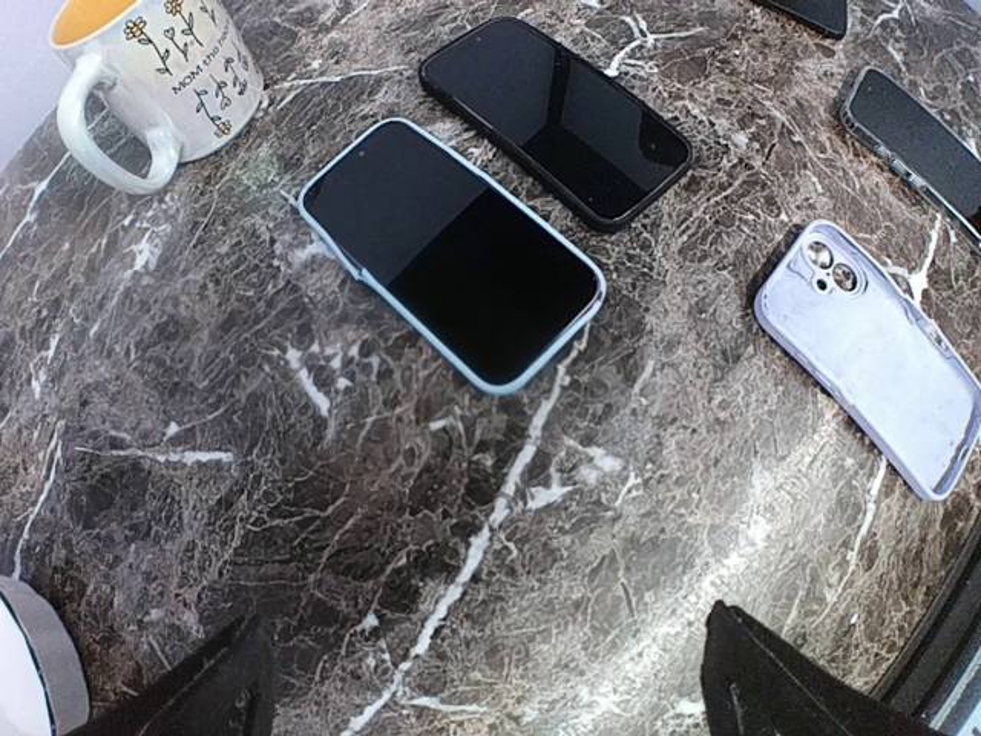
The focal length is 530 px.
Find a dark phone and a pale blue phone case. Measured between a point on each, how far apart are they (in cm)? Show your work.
Dark phone: pixel (883, 115), depth ≈ 23.7 cm
Pale blue phone case: pixel (353, 267), depth ≈ 23.7 cm
Offset across the image ≈ 33.6 cm
Depth offset = 23.7 − 23.7 = 0.0 cm
Straight-line distance = √(offset across the image² + depth offset²) = √(33.6² + 0.0²) = 33.6 cm
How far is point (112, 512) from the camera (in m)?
0.23
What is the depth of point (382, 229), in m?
0.24
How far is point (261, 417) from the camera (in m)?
0.24
